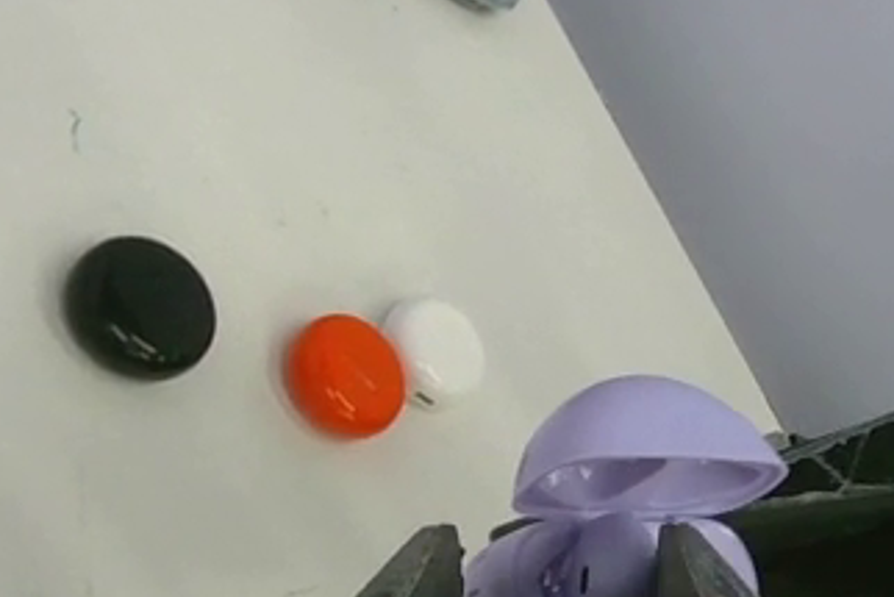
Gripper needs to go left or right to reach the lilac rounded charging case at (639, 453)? right
